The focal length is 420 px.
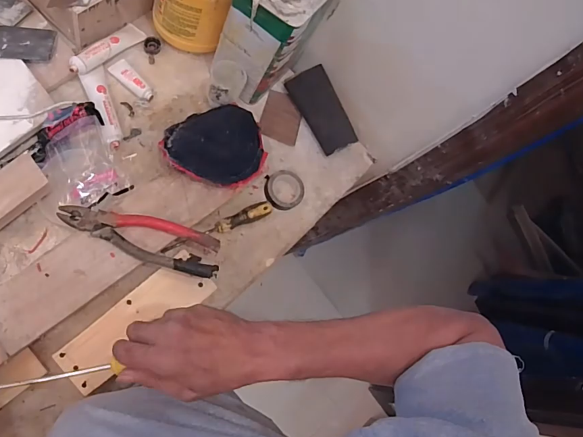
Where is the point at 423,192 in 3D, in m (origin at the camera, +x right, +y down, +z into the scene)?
(0.267, -0.052, 0.799)

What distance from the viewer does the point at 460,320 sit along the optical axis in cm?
41.0

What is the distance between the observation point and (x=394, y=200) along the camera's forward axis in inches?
34.01

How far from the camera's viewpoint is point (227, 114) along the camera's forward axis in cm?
66.0

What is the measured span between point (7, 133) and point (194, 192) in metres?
0.313

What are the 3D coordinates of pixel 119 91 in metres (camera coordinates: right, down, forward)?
(-0.284, -0.222, 0.643)

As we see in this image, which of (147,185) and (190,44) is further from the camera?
(190,44)

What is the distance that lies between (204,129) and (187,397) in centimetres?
42.0

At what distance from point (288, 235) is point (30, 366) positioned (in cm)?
45.7

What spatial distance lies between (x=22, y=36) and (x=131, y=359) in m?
0.607

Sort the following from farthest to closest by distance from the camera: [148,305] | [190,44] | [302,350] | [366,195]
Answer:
1. [366,195]
2. [190,44]
3. [148,305]
4. [302,350]

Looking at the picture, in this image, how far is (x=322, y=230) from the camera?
117.3 centimetres

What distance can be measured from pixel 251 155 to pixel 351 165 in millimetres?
229

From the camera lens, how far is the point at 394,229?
2040 mm

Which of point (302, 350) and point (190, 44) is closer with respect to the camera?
point (302, 350)

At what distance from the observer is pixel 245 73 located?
649 mm

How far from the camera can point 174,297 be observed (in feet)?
1.906

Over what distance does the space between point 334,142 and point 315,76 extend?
128mm

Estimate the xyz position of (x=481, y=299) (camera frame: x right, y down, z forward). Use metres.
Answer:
(1.148, 0.440, 2.226)

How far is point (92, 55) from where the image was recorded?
59.4cm

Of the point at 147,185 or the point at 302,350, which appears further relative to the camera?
the point at 147,185

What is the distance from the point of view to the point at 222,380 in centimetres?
35.3

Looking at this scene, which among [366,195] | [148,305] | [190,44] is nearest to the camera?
[148,305]
